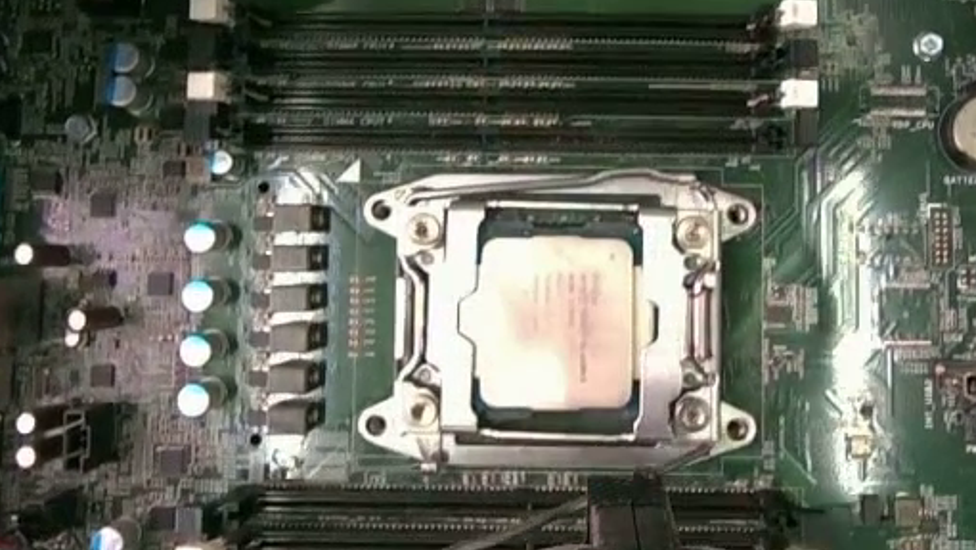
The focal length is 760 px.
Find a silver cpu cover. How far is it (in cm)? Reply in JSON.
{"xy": [559, 294], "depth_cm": 19.2}
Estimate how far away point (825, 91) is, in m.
0.204
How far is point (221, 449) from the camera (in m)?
0.197
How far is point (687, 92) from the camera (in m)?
0.199
